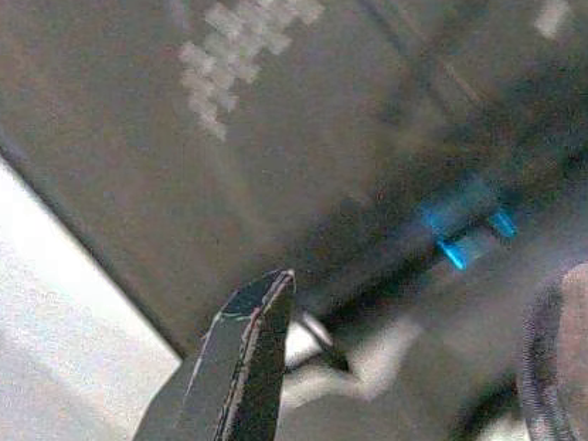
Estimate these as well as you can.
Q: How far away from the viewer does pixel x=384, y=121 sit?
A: Approximately 270 mm.
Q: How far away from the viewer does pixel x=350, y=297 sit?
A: Approximately 288 mm.
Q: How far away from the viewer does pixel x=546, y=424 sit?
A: Approximately 96 mm.
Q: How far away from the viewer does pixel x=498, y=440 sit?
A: Approximately 318 mm.
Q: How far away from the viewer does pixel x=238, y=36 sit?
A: Approximately 248 mm.
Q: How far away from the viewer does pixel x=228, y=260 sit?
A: Approximately 284 mm.
